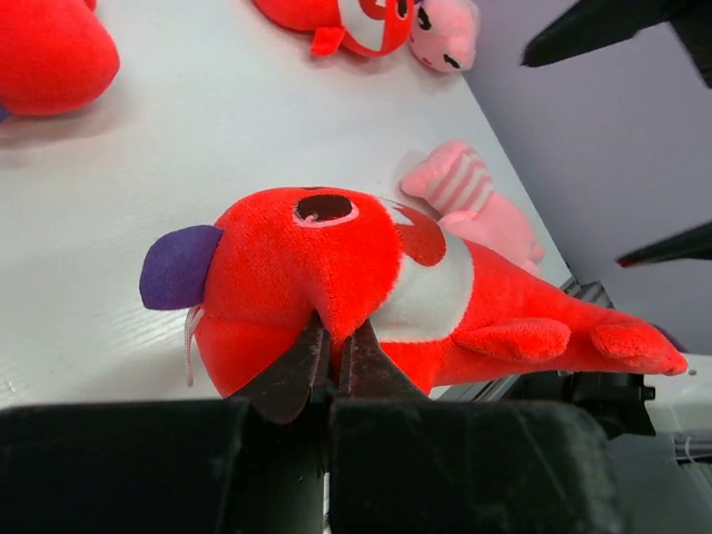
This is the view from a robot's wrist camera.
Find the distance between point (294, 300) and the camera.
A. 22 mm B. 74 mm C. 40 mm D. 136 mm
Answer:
D
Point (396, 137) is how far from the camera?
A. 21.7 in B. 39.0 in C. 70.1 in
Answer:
A
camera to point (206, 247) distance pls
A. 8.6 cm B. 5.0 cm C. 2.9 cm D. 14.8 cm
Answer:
D
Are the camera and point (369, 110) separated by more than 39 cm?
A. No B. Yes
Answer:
B
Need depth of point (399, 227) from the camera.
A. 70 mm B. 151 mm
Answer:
B
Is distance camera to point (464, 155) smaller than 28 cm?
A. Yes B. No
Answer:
B
